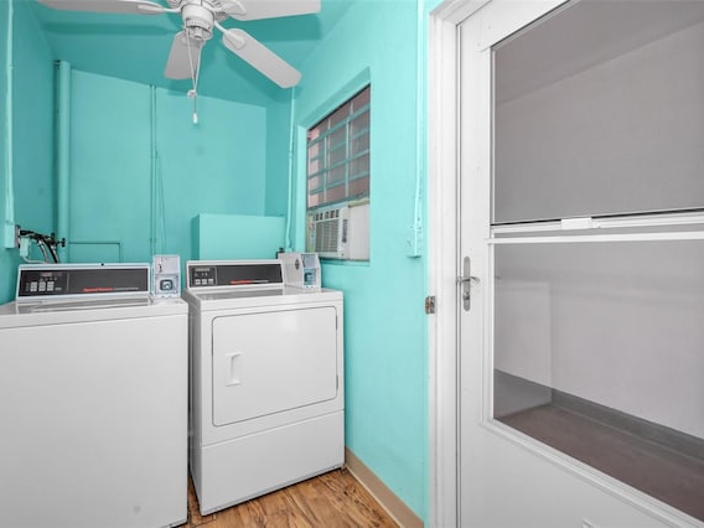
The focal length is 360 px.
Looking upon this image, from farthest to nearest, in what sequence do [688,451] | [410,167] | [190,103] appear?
1. [190,103]
2. [410,167]
3. [688,451]

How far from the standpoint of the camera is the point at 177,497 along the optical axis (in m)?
1.62

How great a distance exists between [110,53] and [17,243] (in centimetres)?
154

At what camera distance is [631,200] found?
3.25 feet

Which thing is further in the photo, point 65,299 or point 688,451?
point 65,299

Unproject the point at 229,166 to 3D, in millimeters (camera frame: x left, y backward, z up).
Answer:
(1095, -3262, 874)

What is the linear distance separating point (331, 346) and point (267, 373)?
377 mm

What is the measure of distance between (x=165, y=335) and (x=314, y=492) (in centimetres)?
111

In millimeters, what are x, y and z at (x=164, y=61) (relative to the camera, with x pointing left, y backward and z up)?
(1350, -2617, 1458)

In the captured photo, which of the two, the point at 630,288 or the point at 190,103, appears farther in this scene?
the point at 190,103

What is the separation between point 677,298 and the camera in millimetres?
910

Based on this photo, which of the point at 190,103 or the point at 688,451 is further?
the point at 190,103

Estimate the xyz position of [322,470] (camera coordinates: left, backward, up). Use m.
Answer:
(0.16, -1.98, -1.13)

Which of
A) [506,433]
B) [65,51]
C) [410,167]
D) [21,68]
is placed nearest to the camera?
[506,433]

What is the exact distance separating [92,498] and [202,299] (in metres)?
0.89

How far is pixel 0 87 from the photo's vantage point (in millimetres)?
1609

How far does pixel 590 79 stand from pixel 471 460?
55.4 inches

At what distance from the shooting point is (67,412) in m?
1.42

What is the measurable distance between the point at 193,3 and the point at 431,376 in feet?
5.97

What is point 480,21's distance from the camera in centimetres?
139

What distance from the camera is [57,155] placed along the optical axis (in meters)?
2.59

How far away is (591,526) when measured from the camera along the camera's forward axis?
1.05m

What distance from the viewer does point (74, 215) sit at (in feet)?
8.99
